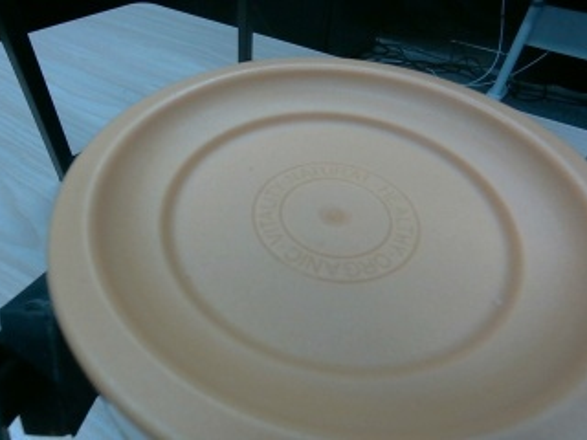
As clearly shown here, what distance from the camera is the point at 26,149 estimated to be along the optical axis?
0.919ft

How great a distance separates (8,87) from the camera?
1.127ft

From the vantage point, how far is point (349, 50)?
1.864m

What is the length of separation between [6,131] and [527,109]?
190.4 cm

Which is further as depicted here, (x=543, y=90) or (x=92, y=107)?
(x=543, y=90)

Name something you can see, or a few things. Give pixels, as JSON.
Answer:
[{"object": "round orange lid", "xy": [351, 248]}]

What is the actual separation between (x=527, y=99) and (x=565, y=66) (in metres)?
0.244

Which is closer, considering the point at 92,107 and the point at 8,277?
the point at 8,277

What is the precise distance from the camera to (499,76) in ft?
5.518

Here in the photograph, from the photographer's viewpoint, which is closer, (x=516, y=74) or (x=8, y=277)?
(x=8, y=277)

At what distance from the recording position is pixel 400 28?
2105mm

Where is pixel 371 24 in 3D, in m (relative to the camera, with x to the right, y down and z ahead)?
(0.381, -0.961, 1.977)

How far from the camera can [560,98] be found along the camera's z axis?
1.818m

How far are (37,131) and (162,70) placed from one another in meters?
0.142

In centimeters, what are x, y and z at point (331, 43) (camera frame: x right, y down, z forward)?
(15.6, -74.4, 168.1)

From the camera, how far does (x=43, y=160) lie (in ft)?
0.894

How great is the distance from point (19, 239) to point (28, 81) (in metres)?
0.088

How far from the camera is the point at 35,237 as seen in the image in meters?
0.222
